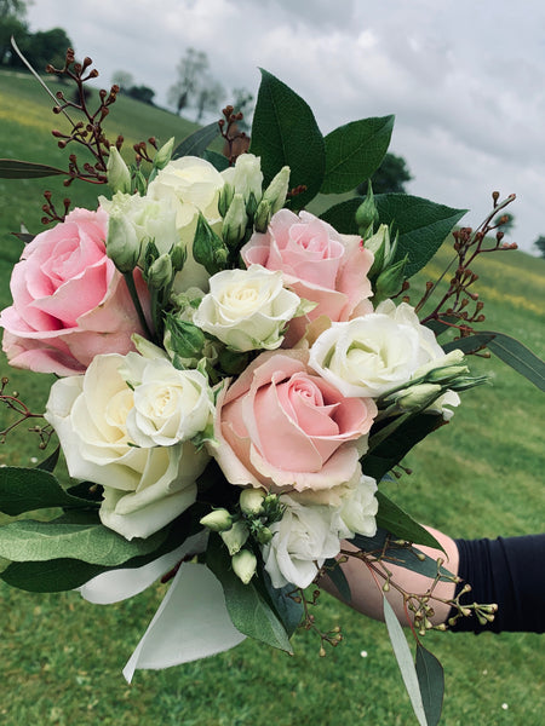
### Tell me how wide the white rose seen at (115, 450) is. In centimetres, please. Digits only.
6.2

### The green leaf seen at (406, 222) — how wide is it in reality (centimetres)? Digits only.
3.9

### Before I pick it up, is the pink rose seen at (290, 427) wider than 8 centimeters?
no

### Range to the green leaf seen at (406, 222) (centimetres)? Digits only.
51.4

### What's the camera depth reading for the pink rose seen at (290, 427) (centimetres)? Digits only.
43.0

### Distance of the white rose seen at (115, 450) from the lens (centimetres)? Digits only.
44.4

